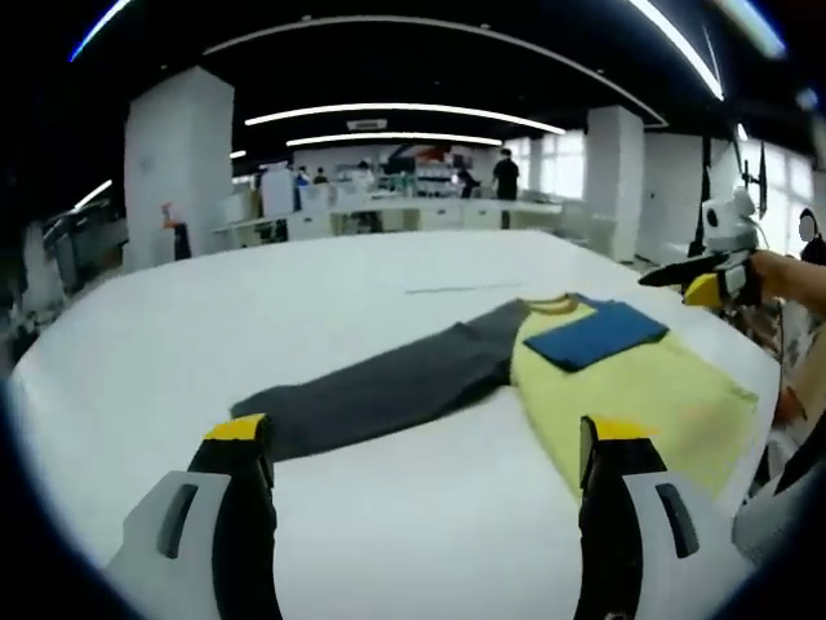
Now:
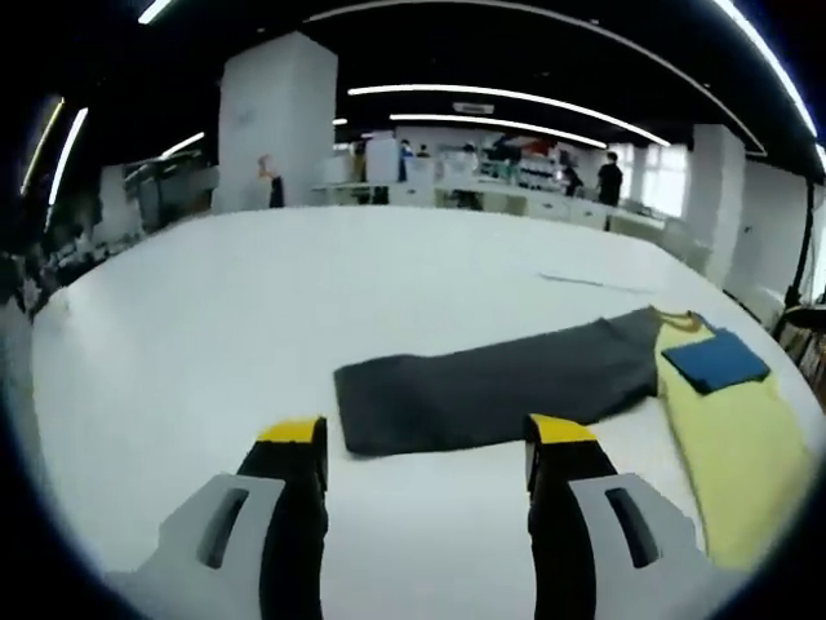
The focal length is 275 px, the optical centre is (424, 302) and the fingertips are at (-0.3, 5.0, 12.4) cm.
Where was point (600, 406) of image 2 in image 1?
[445, 403]
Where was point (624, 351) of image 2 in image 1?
[477, 349]
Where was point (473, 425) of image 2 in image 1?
[331, 434]
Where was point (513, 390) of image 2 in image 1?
[365, 401]
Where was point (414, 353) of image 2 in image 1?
[289, 382]
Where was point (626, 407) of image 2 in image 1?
[474, 400]
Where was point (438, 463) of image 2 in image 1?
[306, 465]
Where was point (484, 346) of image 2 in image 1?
[358, 363]
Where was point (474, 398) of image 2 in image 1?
[333, 412]
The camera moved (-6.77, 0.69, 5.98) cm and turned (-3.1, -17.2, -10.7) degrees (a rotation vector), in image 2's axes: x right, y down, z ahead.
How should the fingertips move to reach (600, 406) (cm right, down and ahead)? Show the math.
In image 1: (445, 403)
Lens distortion: too large to triangulate
Depth by eye: about 18.1 cm
Right of the camera: about 14.6 cm
Down from the camera: about 8.6 cm
From the fingertips = (right, down, depth) - fingertips = (14.6, 8.6, 18.1) - (-0.3, 5.0, 12.4) = (14.9, 3.6, 5.7) cm
Between the fingers? no
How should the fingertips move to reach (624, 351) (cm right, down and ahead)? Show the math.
In image 1: (477, 349)
Lens distortion: too large to triangulate
Depth by eye: about 24.0 cm
Right of the camera: about 22.0 cm
Down from the camera: about 5.4 cm
From the fingertips = (right, down, depth) - fingertips = (22.0, 5.4, 24.0) - (-0.3, 5.0, 12.4) = (22.3, 0.4, 11.6) cm
Between the fingers? no
